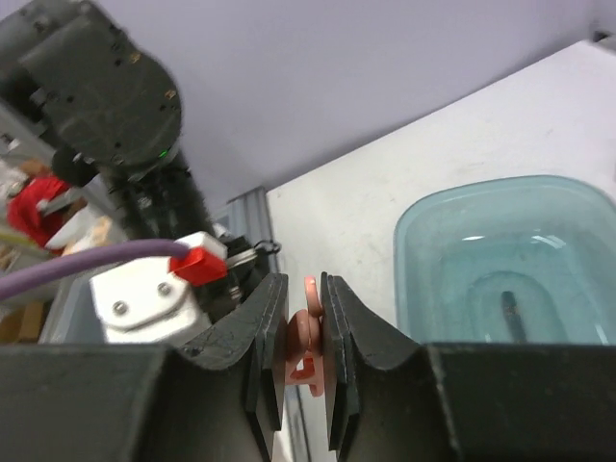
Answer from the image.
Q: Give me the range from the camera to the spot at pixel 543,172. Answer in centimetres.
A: 57.3
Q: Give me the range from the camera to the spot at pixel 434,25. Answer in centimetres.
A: 67.2
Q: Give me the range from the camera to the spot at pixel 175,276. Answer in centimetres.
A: 15.8
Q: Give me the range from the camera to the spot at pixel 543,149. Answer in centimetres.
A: 60.0
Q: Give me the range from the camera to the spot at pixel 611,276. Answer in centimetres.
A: 44.2
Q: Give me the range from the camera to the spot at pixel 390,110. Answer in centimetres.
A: 76.6
